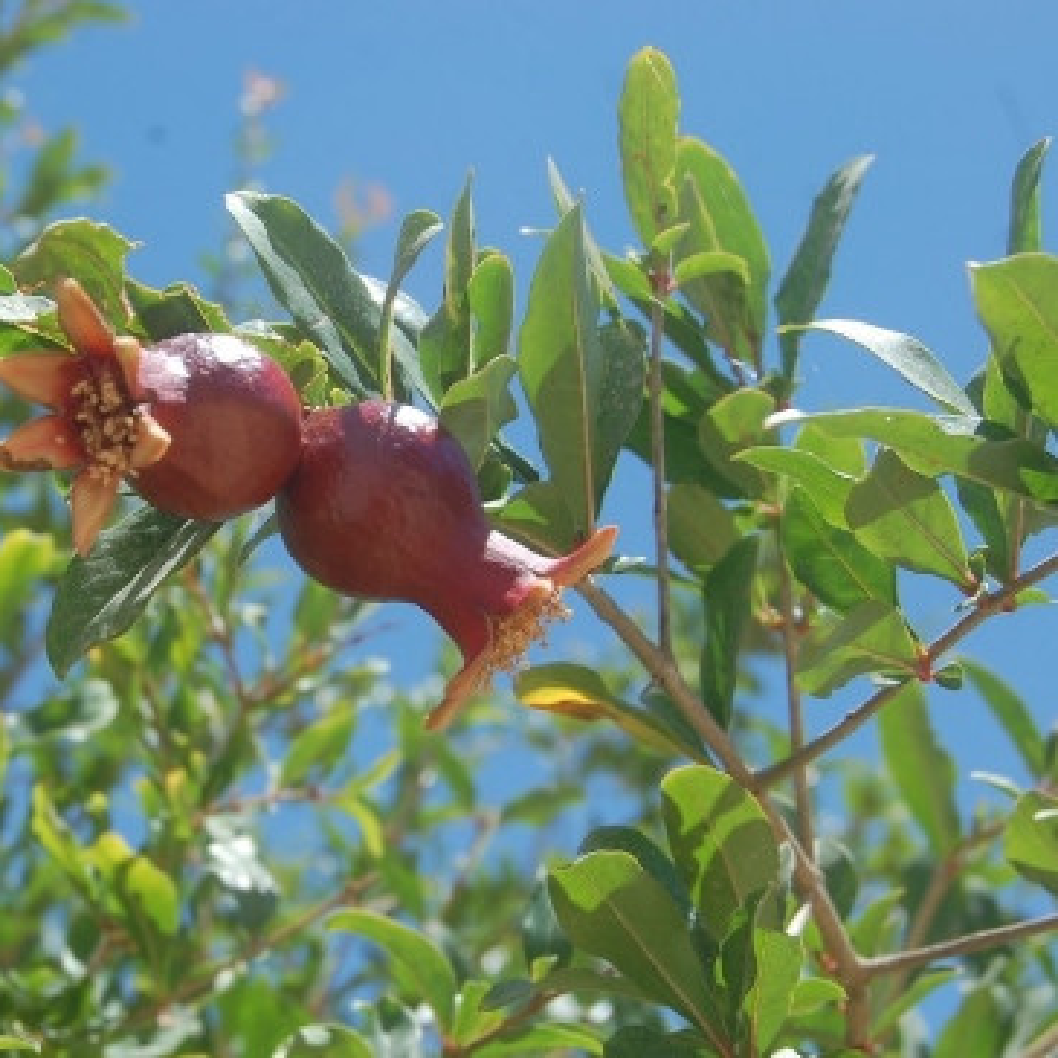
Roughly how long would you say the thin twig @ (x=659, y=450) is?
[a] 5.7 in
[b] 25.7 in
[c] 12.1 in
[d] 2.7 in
[d] 2.7 in

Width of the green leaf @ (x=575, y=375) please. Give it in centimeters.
2.0 cm

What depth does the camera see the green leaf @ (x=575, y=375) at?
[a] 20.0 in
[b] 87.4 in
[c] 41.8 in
[a] 20.0 in

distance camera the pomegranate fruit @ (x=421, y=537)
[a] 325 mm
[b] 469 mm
[b] 469 mm

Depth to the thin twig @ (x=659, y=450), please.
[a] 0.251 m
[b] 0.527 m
[b] 0.527 m

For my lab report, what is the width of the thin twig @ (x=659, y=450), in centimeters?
0.2 cm

